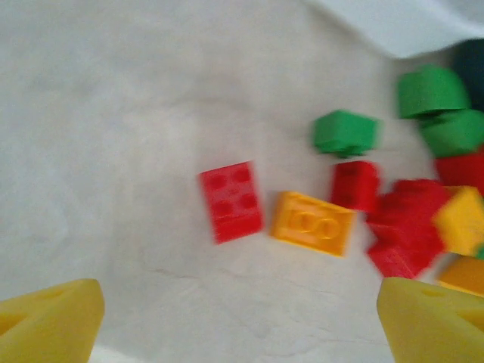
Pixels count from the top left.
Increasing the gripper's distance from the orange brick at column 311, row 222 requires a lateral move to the left.
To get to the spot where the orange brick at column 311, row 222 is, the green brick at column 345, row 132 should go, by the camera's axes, 0.020 m left, 0.056 m down and 0.005 m forward.
